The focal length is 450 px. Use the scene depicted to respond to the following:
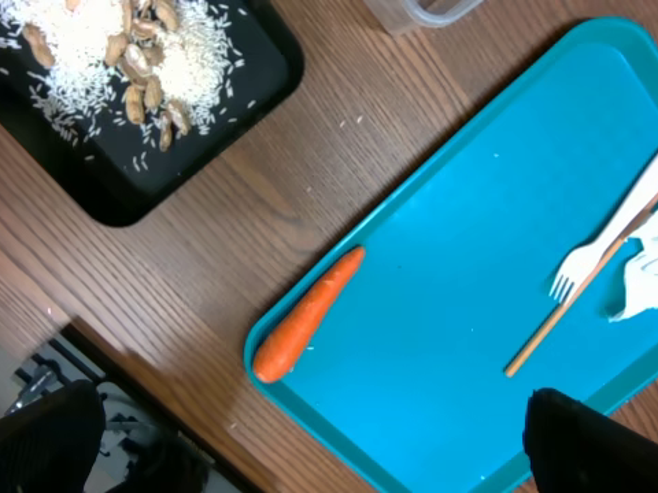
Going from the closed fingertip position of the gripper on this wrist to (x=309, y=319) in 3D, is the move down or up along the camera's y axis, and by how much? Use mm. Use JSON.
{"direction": "down", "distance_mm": 25}

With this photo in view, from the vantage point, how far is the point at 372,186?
35.7cm

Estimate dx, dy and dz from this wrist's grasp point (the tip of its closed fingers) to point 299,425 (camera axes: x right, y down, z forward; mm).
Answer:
(-23, 124, 297)

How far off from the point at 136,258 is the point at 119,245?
0.016 meters

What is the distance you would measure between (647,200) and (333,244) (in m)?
0.263

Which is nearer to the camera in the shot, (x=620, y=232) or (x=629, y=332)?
(x=620, y=232)

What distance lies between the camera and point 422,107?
34.5cm

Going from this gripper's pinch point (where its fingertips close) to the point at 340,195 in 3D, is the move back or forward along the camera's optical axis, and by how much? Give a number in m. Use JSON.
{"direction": "forward", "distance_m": 0.261}

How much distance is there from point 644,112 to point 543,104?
0.283 ft

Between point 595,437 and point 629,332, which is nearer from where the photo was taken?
point 595,437

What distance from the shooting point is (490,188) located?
36.6 centimetres

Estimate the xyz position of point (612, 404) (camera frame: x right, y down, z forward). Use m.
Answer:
(0.265, 0.149, 0.421)

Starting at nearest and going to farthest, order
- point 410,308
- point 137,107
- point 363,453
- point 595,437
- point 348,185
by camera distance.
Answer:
point 595,437, point 137,107, point 348,185, point 410,308, point 363,453

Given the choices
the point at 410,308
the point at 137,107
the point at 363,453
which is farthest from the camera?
the point at 363,453

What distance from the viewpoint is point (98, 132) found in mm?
323

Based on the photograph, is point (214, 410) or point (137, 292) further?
point (214, 410)

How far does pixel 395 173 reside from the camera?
14.03 inches

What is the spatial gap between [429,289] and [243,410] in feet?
0.649

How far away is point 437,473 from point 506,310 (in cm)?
17.9

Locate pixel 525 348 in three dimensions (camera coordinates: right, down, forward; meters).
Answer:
(0.177, 0.092, 0.406)

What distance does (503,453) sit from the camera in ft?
1.443

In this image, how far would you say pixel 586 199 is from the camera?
1.235ft

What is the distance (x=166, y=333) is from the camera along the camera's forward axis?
371 millimetres

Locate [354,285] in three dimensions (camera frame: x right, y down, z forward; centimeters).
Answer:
(2.1, 3.3, 37.5)

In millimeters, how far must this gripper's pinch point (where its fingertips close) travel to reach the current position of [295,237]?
271

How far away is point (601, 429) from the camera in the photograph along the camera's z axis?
0.245 ft

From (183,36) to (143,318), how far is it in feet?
0.726
